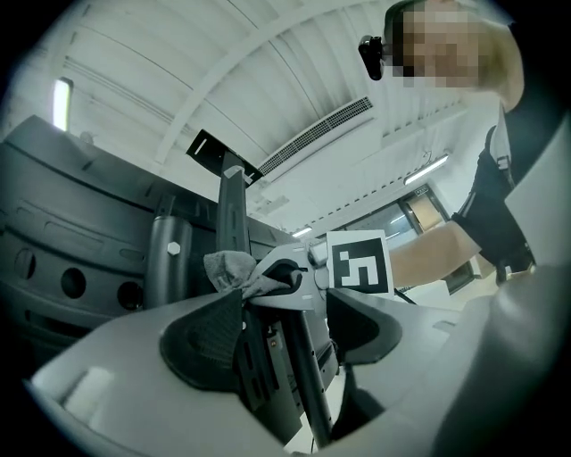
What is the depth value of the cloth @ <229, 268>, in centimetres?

~18.0 centimetres

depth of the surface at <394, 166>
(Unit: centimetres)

~220.2 centimetres

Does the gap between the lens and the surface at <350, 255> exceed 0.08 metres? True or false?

True

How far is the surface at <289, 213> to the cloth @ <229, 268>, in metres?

~2.845 metres

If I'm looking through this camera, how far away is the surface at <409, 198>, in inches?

~110.3 inches

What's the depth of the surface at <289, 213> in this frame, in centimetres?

~299.9 centimetres

